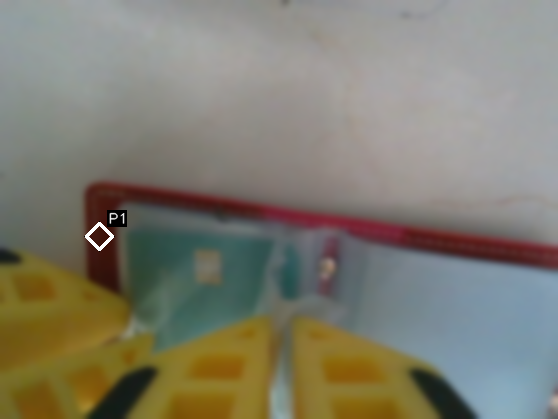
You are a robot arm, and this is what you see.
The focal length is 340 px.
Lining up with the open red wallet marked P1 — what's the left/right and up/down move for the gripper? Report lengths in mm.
Adjust 61 mm left and 13 mm up.
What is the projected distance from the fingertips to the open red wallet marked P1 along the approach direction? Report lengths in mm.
About 28 mm along the axis.
